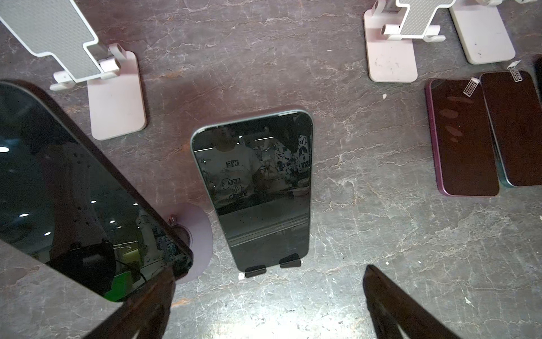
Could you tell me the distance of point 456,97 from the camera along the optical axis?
0.826ft

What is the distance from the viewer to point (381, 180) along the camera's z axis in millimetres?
239

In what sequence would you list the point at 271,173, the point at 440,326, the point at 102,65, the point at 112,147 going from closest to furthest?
the point at 440,326, the point at 271,173, the point at 102,65, the point at 112,147

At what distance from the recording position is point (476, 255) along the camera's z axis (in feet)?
0.734

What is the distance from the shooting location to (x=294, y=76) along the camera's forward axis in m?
0.266

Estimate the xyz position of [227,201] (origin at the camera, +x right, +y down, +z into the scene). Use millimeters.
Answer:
(-28, 21, 128)

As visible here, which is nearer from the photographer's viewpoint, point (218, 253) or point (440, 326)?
point (440, 326)

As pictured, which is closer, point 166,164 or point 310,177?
point 310,177

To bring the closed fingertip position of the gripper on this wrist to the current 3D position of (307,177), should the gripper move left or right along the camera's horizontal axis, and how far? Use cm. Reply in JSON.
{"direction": "right", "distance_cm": 2.6}

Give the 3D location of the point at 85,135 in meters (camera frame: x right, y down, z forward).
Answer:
(-0.095, -0.016, 0.099)

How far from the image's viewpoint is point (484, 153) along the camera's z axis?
23.9 centimetres

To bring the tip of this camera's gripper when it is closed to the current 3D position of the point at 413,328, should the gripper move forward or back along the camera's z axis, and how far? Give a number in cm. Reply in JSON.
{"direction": "back", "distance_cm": 3.1}

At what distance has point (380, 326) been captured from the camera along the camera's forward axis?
3.25 inches

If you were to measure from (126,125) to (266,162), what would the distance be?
0.728 feet

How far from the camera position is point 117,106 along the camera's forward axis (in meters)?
0.244

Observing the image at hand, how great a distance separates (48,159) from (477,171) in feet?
1.293

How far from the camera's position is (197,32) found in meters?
0.277

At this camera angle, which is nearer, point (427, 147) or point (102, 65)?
point (102, 65)

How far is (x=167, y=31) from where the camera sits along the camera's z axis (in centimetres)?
27.7

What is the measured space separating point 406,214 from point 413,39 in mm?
240

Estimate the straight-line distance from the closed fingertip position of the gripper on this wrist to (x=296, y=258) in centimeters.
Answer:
10.2

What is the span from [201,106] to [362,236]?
25.5 cm

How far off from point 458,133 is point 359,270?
0.207 meters

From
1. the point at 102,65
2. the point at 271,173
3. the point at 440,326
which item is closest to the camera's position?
the point at 440,326

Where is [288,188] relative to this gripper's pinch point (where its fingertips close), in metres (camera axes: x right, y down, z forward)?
(0.013, -0.037, 0.037)

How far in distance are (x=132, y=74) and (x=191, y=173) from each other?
15.0cm

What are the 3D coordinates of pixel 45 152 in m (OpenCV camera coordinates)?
(-0.109, -0.007, 0.092)
